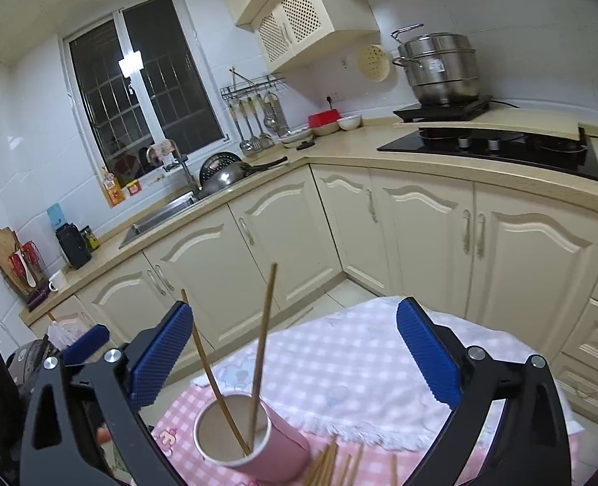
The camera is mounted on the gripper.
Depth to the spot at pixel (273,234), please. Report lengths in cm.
121.9 centimeters

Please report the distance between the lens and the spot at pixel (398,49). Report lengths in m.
0.648 meters

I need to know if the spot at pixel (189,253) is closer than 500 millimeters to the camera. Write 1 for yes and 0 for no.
0

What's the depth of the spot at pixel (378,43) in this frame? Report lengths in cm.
99.6 centimeters

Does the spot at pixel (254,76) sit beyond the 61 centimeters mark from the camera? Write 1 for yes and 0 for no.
1

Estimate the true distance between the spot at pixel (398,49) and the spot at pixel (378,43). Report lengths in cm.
51.8 centimeters

